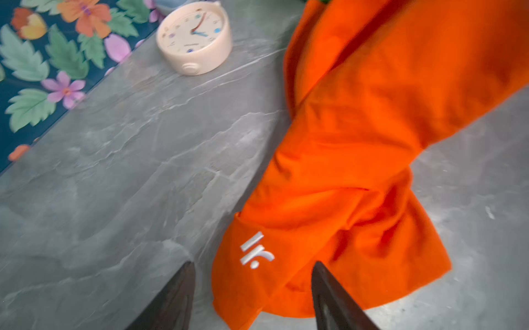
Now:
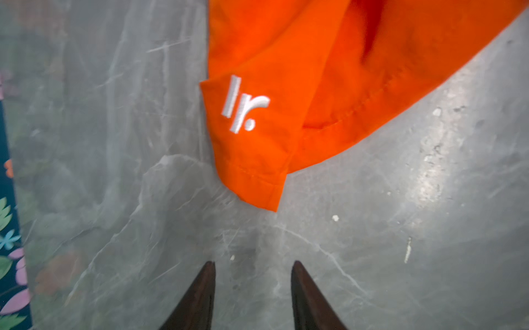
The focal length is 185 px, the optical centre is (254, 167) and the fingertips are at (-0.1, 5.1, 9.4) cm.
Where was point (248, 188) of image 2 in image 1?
[230, 308]
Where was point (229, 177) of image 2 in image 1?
[221, 291]
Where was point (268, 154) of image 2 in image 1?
[257, 291]
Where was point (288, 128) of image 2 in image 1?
[276, 282]
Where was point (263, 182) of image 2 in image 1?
[243, 310]
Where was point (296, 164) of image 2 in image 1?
[269, 307]
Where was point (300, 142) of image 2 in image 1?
[278, 294]
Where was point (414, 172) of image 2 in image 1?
out of view
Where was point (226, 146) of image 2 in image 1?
[231, 268]
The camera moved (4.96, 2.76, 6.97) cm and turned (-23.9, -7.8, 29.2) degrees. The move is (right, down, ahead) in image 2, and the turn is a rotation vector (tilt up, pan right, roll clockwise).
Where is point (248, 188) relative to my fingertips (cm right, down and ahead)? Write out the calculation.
In image 1: (230, 308)
Lens distortion: small, but non-square pixels can throw off triangulation
Estimated depth ≈ 14.0 cm
Right of the camera = (x - centre x) × depth / focal length = (248 - 254) × 14.0 / 185 = -0.5 cm
Down from the camera = (y - centre y) × depth / focal length = (188 - 167) × 14.0 / 185 = 1.6 cm
From the fingertips = (right, down, depth) - fingertips = (-0.5, 1.6, 14.0) - (-0.1, 5.1, 9.4) = (-0.4, -3.5, 4.6) cm
If I closed now, would that point be between the fingertips? no
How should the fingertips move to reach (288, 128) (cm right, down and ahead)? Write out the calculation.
In image 1: (276, 282)
Lens distortion: small, but non-square pixels can throw off triangulation
Estimated depth ≈ 12.1 cm
Right of the camera ≈ 2.3 cm
Down from the camera ≈ -2.4 cm
From the fingertips = (right, down, depth) - fingertips = (2.3, -2.4, 12.1) - (-0.1, 5.1, 9.4) = (2.4, -7.5, 2.7) cm
If I closed now, would that point be between the fingertips? no
